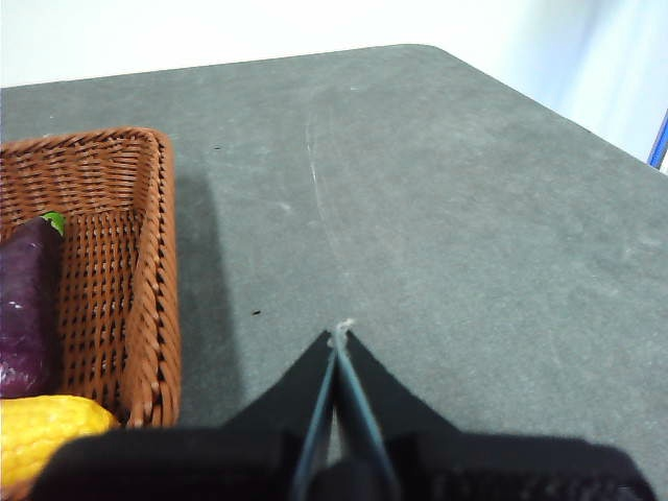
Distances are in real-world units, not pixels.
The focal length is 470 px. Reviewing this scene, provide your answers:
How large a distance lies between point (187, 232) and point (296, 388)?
294 mm

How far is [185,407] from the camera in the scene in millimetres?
242

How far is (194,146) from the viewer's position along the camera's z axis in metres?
0.48

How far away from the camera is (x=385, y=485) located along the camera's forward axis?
0.07 meters

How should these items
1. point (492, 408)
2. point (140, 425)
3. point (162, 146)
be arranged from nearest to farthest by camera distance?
1. point (140, 425)
2. point (492, 408)
3. point (162, 146)

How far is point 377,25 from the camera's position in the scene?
0.74 m

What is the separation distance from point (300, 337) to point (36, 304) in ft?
0.45

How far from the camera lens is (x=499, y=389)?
25.1 centimetres

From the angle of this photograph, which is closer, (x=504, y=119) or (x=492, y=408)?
(x=492, y=408)

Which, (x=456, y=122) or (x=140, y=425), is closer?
(x=140, y=425)

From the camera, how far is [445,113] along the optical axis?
1.798 ft

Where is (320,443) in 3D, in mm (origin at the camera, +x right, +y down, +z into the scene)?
(-4, 40, 98)

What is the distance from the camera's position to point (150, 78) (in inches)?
25.54

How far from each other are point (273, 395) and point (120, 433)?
0.121ft

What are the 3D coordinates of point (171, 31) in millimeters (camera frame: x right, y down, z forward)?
(-235, -300, 652)

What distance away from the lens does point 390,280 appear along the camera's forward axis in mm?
320

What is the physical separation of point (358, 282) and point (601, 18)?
0.86 meters

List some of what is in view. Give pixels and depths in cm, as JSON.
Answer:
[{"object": "basket", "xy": [115, 262], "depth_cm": 31.9}, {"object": "dark purple vegetable", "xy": [28, 303], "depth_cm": 22.7}]
